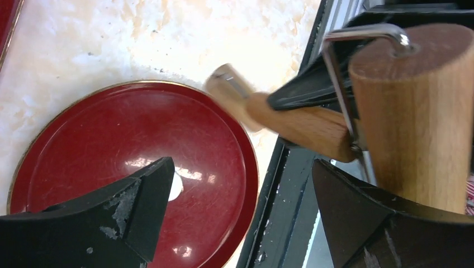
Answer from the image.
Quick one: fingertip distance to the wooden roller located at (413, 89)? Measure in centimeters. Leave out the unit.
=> 9.8
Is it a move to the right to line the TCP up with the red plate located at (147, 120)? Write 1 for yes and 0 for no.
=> 0
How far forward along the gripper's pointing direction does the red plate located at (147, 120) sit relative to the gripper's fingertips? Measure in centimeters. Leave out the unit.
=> 13.9
